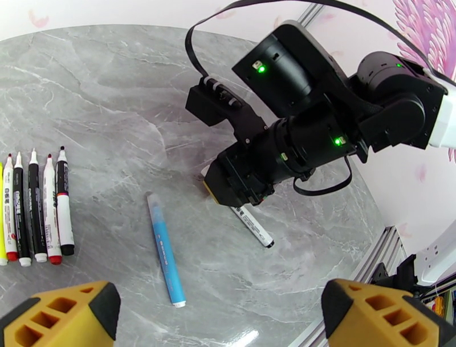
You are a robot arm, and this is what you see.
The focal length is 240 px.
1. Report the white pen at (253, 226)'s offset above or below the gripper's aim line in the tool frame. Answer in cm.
Down by 12.4 centimeters.
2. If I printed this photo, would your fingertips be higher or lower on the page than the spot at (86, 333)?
Higher.
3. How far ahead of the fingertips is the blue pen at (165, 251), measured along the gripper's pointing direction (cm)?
12.7 centimeters.
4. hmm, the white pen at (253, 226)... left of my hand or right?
Right.
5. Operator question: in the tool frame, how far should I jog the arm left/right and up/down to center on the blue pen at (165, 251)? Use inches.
Left by 2.5 inches; down by 3.9 inches.
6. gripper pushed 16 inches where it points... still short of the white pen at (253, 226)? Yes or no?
No.
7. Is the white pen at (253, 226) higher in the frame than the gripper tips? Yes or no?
Yes.
